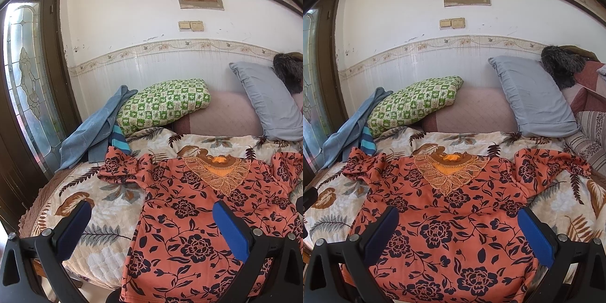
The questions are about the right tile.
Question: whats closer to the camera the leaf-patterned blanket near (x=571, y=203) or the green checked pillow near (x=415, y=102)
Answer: The leaf-patterned blanket.

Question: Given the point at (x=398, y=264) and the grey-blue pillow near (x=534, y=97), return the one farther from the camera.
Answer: The grey-blue pillow near (x=534, y=97).

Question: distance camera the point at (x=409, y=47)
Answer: 82.0 centimetres.

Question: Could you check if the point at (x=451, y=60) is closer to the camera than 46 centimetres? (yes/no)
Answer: No.

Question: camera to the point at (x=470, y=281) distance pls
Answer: 19.7 centimetres.

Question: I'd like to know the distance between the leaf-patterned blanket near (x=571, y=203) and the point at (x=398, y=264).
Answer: 51.6 centimetres.

